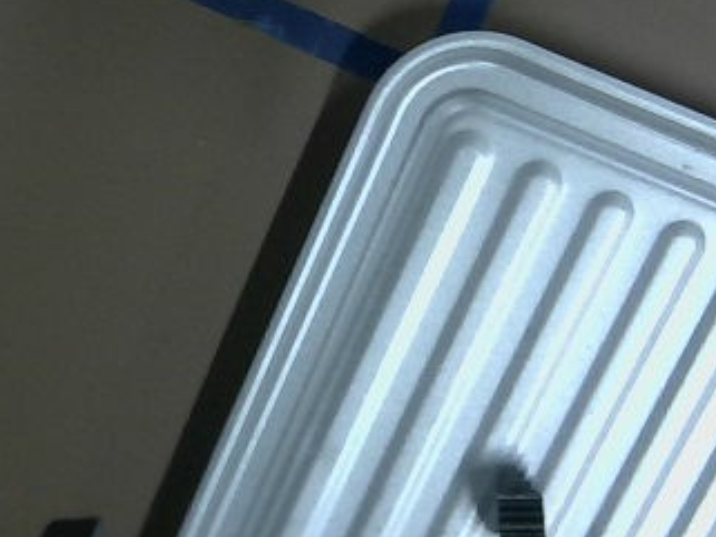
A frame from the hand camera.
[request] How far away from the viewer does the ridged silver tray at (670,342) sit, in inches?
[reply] 11.0 in
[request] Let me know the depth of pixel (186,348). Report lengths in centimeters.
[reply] 28.3 cm
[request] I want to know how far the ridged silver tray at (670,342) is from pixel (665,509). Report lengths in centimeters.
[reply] 4.8 cm
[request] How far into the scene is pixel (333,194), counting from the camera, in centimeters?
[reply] 26.0 cm
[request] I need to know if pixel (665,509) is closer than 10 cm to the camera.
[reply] no
